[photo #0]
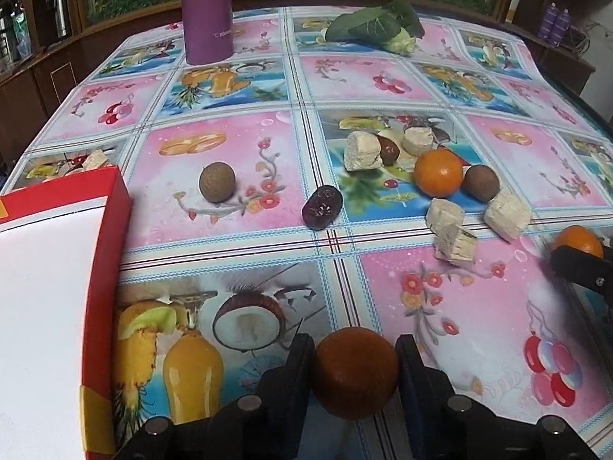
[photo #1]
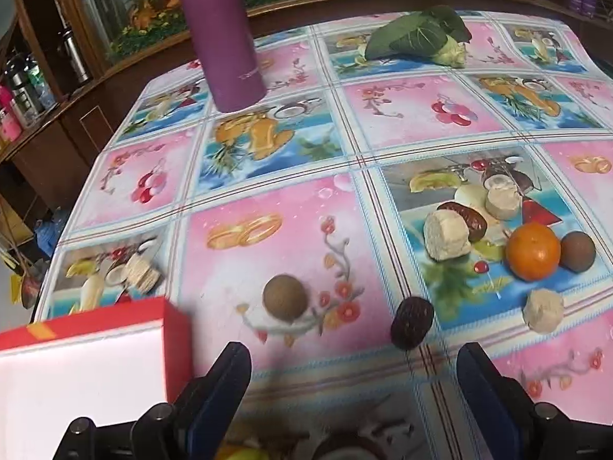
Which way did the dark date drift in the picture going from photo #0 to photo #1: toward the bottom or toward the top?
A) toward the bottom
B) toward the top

A

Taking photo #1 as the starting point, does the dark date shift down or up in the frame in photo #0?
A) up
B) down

A

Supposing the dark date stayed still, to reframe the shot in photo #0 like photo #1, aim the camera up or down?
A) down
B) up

B

